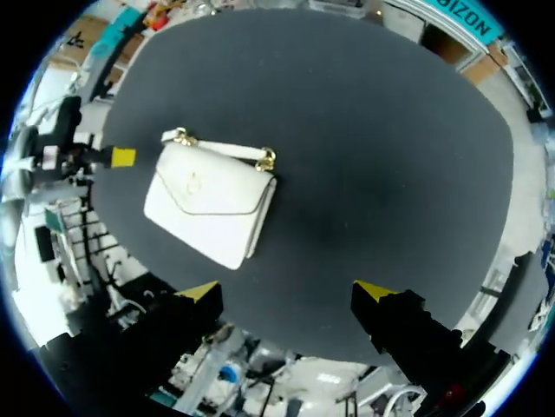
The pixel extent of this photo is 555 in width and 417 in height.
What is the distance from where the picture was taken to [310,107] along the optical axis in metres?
0.239

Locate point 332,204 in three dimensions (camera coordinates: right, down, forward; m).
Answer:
(0.064, -0.016, 0.253)

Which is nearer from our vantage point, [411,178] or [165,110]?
[411,178]

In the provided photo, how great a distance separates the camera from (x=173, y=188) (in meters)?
0.236

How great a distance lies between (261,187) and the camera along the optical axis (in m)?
0.217

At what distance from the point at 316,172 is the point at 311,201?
0.042 m

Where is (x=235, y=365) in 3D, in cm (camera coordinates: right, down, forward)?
(-34.8, 100.3, 90.1)

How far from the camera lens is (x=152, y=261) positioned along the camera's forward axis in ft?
1.105

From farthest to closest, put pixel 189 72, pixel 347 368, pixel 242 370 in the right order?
pixel 347 368 → pixel 242 370 → pixel 189 72

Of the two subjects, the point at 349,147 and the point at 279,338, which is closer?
the point at 349,147

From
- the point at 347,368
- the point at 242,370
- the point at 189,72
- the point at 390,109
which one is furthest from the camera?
the point at 347,368

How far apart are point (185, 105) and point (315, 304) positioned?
0.438 metres

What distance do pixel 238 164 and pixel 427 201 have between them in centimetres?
28.4

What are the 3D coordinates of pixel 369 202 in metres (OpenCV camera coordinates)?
(0.118, -0.019, 0.244)

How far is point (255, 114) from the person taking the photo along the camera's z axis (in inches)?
10.01

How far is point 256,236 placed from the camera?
10.34 inches

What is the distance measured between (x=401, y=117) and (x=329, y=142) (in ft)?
0.421

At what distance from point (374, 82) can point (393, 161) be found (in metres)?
0.135

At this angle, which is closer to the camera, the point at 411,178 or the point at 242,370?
the point at 411,178

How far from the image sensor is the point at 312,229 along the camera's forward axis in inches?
10.35

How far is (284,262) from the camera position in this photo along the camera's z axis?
10.90 inches

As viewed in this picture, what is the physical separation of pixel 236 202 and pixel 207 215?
50 millimetres

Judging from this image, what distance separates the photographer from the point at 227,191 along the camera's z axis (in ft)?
0.728
